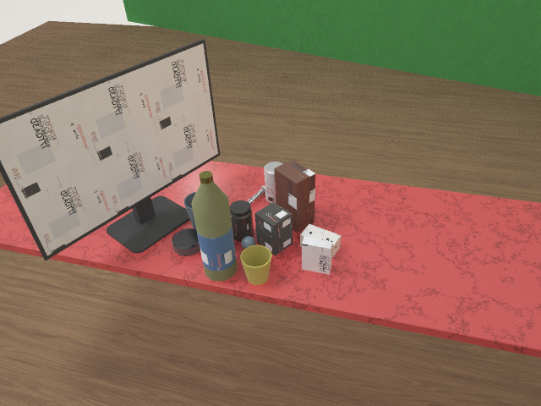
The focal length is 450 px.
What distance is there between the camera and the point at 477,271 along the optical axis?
117.8 cm

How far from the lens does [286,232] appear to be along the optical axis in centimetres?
123.8

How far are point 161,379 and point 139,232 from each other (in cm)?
95.5

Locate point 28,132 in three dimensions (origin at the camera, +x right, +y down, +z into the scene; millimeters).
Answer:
(-528, -154, 989)

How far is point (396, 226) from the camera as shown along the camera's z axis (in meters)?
1.33

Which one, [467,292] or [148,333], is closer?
[467,292]

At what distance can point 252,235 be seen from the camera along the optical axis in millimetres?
1303

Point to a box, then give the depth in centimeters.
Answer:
[317, 255], 116.0 centimeters

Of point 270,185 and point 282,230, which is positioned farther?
point 270,185

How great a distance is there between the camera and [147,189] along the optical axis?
51.76 inches

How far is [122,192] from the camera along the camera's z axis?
1.25m

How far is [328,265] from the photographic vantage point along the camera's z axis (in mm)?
1170

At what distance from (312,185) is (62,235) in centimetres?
66.7

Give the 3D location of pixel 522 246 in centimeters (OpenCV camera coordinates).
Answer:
(69.1, 11.9, 124.2)

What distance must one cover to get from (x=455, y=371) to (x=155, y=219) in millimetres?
1457

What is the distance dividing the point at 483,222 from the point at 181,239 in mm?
875

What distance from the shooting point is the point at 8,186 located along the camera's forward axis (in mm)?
1002

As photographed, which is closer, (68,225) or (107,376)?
(68,225)

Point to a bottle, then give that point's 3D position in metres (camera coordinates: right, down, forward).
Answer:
(214,229), at (-0.134, 0.063, 1.077)

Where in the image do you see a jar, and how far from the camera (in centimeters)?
(241, 220), 124.5 centimeters
